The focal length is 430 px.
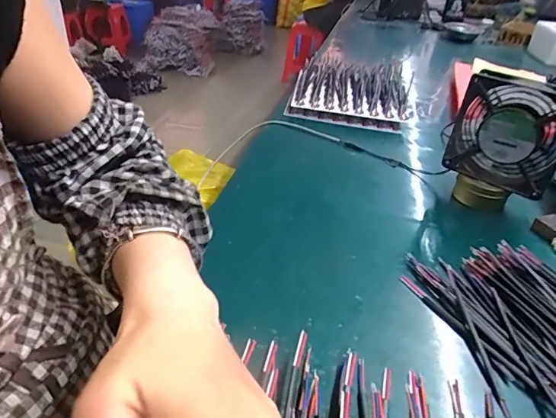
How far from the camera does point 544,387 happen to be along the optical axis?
1.011ft

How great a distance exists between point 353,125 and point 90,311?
20.46 inches

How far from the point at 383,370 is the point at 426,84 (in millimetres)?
1537

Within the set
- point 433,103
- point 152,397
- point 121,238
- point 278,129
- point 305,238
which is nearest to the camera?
point 152,397

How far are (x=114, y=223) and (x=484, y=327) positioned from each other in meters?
0.302

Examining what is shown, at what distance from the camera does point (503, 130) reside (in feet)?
1.544

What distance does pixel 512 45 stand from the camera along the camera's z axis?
1256mm

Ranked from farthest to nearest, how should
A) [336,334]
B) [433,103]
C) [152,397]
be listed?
[433,103]
[336,334]
[152,397]

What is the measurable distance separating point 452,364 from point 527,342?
0.070 metres

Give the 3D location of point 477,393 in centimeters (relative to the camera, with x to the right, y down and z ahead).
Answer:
(14.5, 13.4, 31.0)

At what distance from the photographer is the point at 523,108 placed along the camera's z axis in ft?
1.563

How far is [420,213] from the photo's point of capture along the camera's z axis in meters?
0.544

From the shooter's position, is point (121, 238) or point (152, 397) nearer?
point (152, 397)

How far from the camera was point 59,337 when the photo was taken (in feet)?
1.057

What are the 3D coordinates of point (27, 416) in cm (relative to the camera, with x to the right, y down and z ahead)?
(-16.6, 13.8, 28.3)

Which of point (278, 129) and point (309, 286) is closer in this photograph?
point (309, 286)

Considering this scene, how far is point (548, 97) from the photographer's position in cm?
45.6

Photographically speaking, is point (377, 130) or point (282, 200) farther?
point (377, 130)

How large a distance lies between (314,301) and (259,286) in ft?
0.172

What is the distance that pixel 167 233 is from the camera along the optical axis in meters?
0.279

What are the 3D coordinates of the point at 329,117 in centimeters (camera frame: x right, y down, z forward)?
(8.8, -15.5, 72.5)

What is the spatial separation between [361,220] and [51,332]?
12.71 inches

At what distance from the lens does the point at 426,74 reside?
1.603 metres
